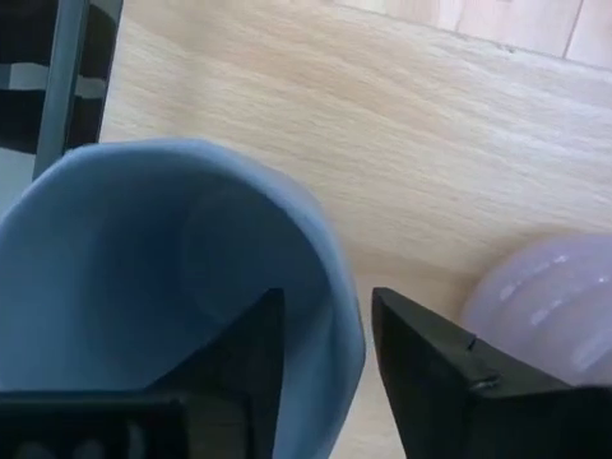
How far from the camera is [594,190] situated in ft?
0.542

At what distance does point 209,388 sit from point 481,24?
1.047 feet

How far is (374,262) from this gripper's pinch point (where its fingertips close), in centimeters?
7.3

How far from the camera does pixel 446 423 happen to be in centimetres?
6.8

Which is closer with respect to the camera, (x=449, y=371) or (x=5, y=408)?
(x=5, y=408)

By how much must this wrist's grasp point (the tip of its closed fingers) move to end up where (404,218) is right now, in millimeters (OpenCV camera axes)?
(35, -24, 65)

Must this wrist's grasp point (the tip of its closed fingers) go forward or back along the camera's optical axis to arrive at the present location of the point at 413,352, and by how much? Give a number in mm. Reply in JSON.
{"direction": "back", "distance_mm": 30}

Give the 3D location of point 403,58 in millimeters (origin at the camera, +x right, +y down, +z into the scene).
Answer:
(38, -68, 165)

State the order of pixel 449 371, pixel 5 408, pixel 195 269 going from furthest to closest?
pixel 195 269, pixel 449 371, pixel 5 408

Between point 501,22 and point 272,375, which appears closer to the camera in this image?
point 272,375

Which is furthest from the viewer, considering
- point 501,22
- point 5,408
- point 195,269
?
point 501,22

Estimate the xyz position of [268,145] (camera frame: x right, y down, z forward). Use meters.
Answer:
(-0.016, -0.035, 0.176)

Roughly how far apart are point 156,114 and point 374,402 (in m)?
0.161

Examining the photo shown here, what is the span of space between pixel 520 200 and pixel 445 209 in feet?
0.095

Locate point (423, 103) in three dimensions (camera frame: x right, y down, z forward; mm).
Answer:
(47, -50, 167)

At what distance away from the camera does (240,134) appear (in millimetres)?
176

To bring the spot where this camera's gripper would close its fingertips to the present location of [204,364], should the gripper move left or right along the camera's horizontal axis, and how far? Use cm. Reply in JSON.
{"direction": "left", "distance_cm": 2.2}

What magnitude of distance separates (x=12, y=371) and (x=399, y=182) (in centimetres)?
14.3

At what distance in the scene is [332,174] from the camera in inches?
6.88

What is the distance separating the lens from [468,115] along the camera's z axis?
6.54 inches

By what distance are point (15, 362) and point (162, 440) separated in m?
0.080

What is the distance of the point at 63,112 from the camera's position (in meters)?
0.149

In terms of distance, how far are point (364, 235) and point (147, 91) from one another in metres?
0.113

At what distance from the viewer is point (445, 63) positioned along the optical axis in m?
0.164

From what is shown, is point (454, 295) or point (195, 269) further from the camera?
point (454, 295)

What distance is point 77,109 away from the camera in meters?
0.154

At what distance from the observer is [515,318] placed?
0.473 feet
